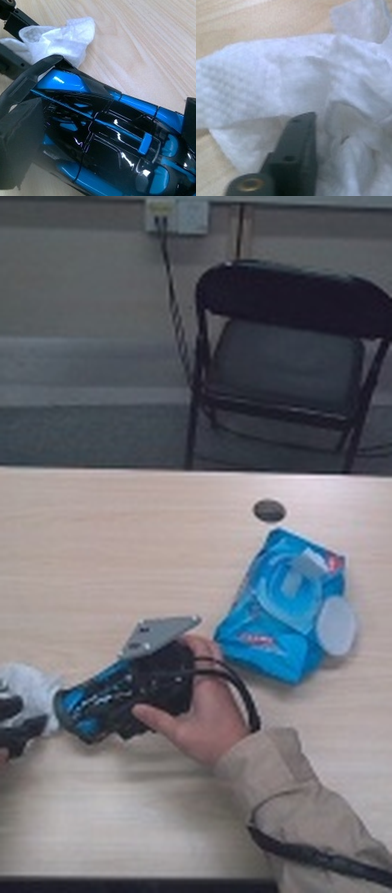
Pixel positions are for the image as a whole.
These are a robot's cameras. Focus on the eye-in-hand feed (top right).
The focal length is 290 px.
In the depth comparison of the white wipe seen at [319, 92] and the surface at [319, 27], the closer one is the white wipe seen at [319, 92].
The white wipe seen at [319, 92] and the surface at [276, 76] are 1.7 cm apart.
In camera coordinates, the surface at [294, 194] has a depth of 6.8 cm.
The estimated depth of the surface at [383, 42] from the camera is 10.6 cm.
The direct distance between the surface at [294, 194] and the surface at [319, 27] works out to 10.0 cm.
